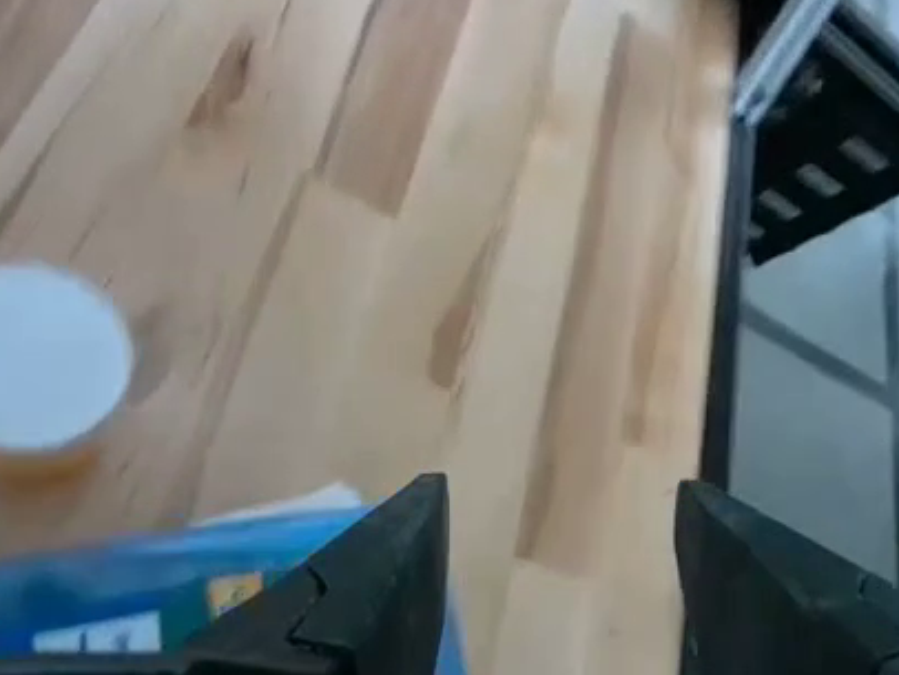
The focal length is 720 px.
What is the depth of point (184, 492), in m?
0.235
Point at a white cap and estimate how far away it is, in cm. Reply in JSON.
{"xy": [18, 348], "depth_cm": 16.4}
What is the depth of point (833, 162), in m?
0.613
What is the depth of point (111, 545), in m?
0.184
